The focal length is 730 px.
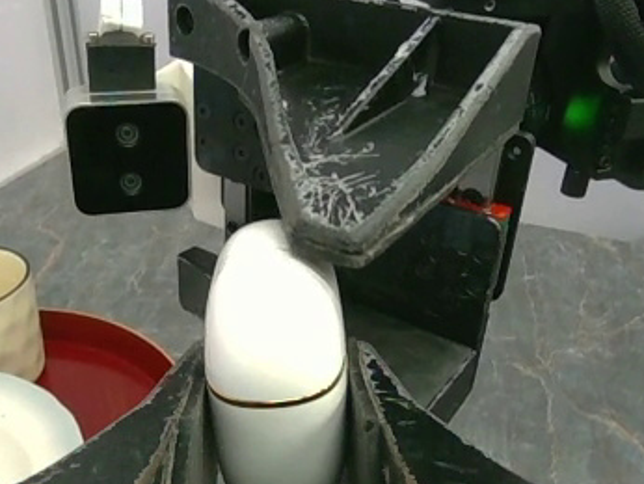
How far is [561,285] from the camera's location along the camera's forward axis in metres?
0.669

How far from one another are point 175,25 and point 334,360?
127mm

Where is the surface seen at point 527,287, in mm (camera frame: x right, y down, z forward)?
(185, 42, 664)

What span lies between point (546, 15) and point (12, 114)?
756mm

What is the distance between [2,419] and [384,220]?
0.399 m

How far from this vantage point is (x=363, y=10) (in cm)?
17.8

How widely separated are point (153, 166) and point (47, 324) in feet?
1.176

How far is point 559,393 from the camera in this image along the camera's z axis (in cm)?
53.9

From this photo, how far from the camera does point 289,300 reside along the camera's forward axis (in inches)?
4.45

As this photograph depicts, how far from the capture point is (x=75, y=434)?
424 mm

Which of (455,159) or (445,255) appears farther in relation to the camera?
(445,255)

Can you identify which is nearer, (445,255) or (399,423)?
(399,423)

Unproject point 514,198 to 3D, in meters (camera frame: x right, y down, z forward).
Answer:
(0.052, -0.012, 0.200)

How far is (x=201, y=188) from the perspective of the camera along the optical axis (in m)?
0.266

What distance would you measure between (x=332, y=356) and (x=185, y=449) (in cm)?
2.9

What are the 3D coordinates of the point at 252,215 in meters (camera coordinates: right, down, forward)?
(-0.023, -0.009, 0.239)

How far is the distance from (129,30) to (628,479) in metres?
0.410

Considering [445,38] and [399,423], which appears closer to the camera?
[399,423]

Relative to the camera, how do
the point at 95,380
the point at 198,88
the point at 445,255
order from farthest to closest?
the point at 95,380 > the point at 198,88 > the point at 445,255

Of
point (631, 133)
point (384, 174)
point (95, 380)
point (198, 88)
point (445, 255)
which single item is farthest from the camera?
point (95, 380)

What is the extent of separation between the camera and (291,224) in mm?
120

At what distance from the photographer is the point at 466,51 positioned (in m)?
0.168

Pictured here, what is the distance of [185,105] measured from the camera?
0.823 ft
